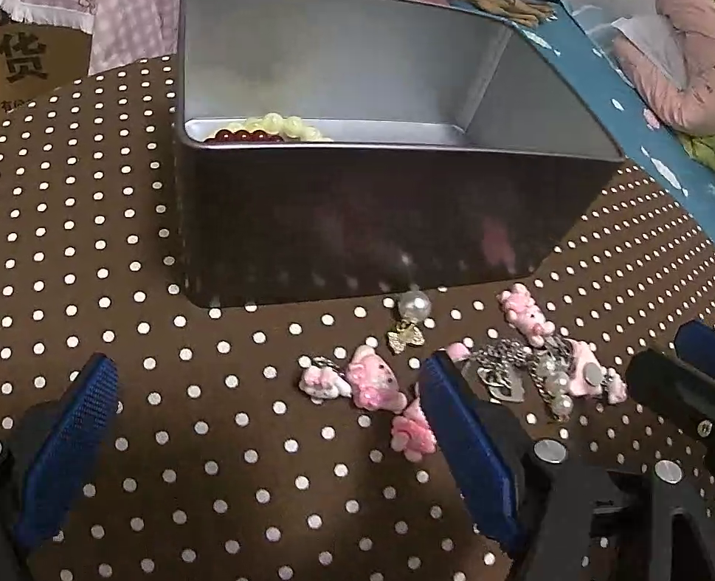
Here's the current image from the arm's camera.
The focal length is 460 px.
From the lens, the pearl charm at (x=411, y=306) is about 15.4 cm away.
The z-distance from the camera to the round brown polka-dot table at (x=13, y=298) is 12.1 cm.
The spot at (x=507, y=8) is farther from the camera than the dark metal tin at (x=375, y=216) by 97.1 cm.
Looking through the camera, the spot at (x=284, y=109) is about 19.2 cm away.
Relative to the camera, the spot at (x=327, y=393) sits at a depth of 13.0 cm.
